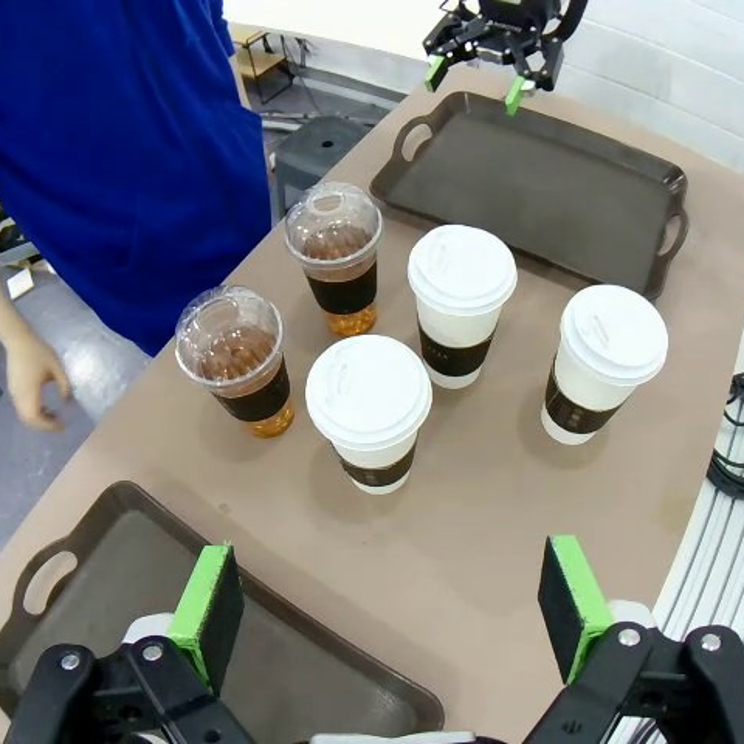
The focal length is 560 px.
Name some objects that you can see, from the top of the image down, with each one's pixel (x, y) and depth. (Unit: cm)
dark gray stool: [307, 154]; 156.1 cm
brown serving tray: [591, 205]; 68.9 cm
clear plastic cup: [334, 231]; 48.2 cm
white paper coffee cup: [461, 278]; 43.6 cm
white paper coffee cup: [614, 340]; 39.7 cm
clear plastic cup: [228, 340]; 45.2 cm
white paper coffee cup: [369, 396]; 39.1 cm

